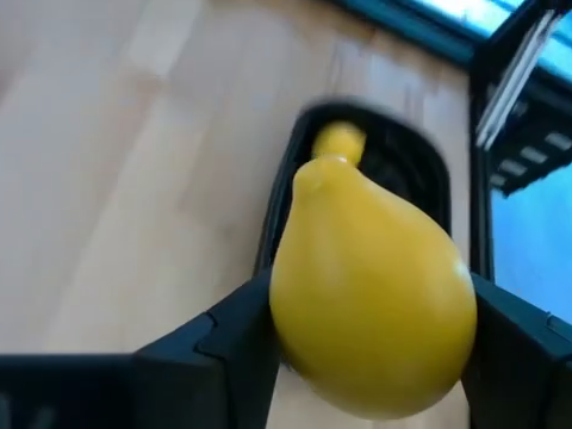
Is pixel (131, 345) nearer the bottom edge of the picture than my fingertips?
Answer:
Yes
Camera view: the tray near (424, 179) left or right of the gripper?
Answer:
Right
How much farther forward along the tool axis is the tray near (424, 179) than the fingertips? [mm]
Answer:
Roughly 264mm
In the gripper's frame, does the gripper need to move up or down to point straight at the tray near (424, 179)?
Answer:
Down
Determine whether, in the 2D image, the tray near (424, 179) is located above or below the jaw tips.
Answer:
Above
